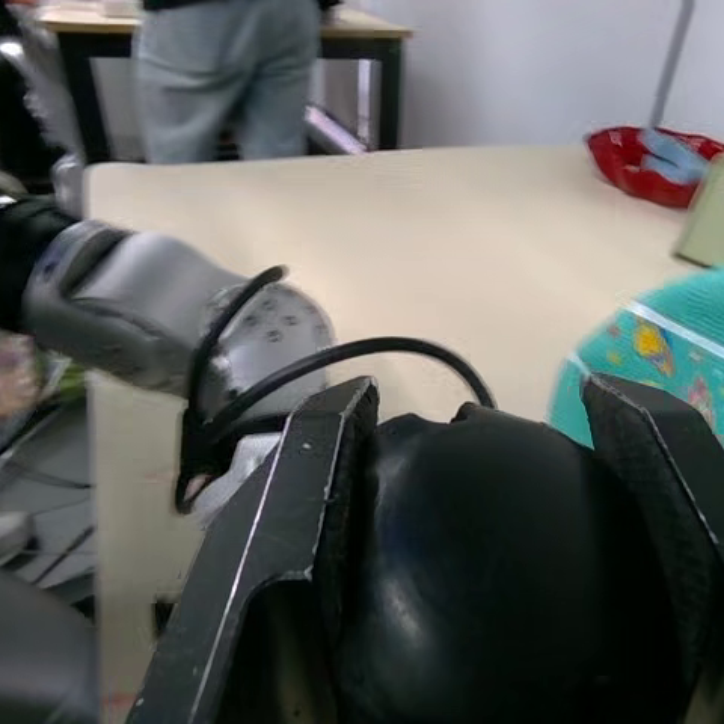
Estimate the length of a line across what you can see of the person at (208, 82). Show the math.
Real span ~ 32.9 cm
Opposite edges: (134, 82), (309, 82)
Span in the image = 309 - 134 = 175 px
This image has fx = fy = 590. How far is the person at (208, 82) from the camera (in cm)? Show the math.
Distance = focal length * real span / span in the image = 590 * 32.9 / 175 = 110.9 cm
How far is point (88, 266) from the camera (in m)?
0.247
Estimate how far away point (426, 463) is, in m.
0.075
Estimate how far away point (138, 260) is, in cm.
24.9
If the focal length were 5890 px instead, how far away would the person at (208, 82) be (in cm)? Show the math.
Distance = focal length * real span / span in the image = 5890 * 32.9 / 175 = 1107.3 cm
